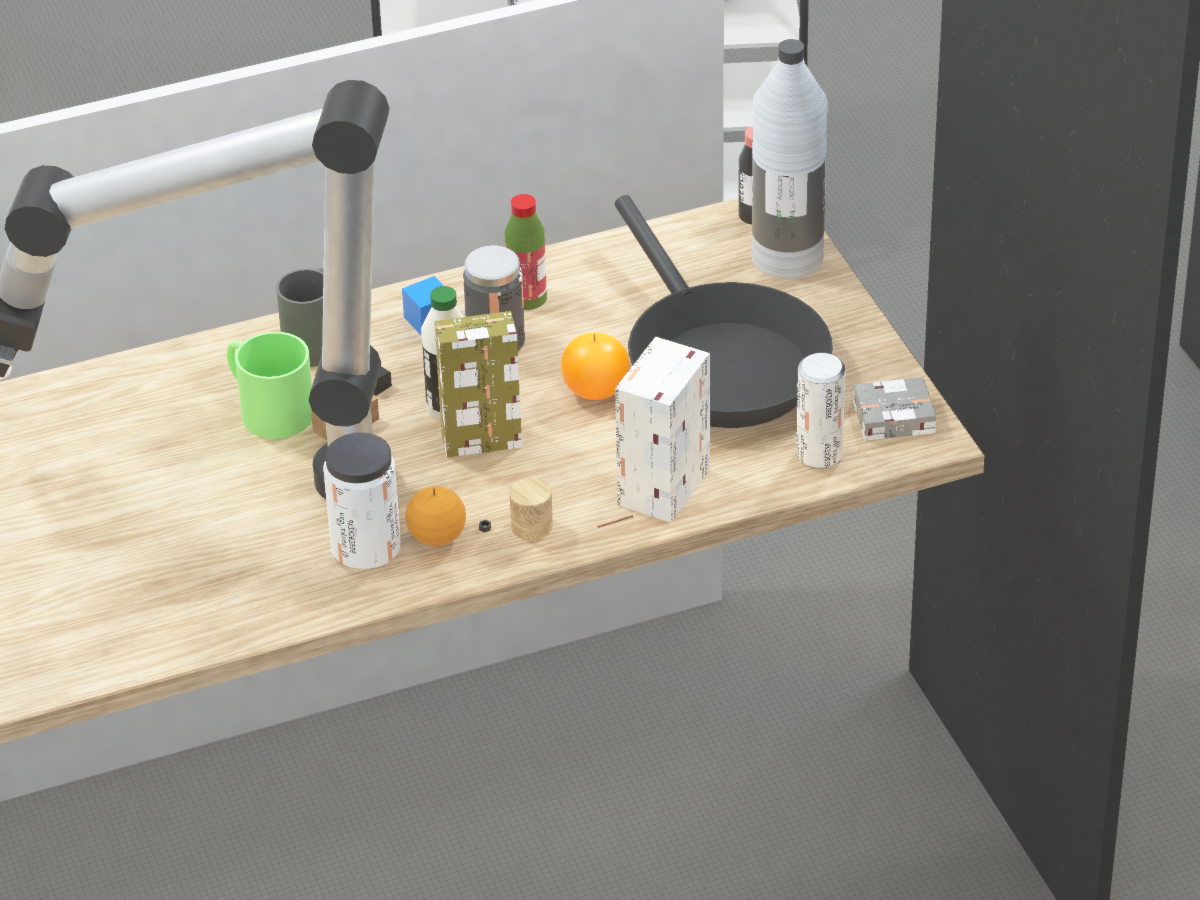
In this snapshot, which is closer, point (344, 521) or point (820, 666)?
point (344, 521)

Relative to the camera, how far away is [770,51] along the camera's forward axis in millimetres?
6412

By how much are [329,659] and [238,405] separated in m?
0.95

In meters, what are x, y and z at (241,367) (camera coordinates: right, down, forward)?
(-0.412, -0.095, 4.159)

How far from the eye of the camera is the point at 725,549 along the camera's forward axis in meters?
5.43

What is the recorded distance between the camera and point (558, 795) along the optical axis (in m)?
5.06

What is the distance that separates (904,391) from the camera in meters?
4.20

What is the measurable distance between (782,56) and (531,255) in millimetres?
382

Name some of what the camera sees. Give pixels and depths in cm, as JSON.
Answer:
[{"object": "box", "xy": [894, 409], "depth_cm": 417.8}, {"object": "can", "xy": [820, 410], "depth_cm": 408.1}]

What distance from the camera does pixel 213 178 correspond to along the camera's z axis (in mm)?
3844

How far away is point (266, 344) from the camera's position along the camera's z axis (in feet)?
13.82

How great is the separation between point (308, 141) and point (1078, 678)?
4.490 ft

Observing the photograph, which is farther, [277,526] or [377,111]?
[277,526]

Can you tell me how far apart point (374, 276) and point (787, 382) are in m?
0.71

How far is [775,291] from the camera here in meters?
4.32

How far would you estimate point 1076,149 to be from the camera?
4.20 meters

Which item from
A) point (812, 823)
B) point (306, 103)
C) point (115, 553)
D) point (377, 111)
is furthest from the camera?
point (812, 823)

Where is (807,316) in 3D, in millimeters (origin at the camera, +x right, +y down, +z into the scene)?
(246, -158, 4294)
